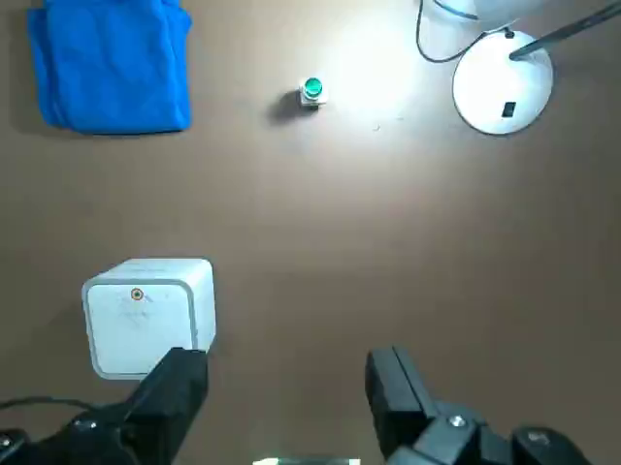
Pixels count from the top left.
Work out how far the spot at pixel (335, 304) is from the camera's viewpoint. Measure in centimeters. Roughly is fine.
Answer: The z-distance from the camera to the spot at pixel (335, 304) is 62 centimeters.
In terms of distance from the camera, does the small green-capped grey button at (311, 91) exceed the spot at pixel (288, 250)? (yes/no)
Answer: no
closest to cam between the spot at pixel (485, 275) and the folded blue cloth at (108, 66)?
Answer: Depth-wise, of the spot at pixel (485, 275) and the folded blue cloth at (108, 66), the nearer is the folded blue cloth at (108, 66).
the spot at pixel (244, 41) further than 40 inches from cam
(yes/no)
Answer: no
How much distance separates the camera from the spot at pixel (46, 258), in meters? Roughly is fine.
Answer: In this image, the depth of the spot at pixel (46, 258) is roughly 0.60 meters.
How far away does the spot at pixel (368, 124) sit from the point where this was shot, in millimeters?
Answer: The spot at pixel (368, 124) appears at a camera distance of 555 millimeters.
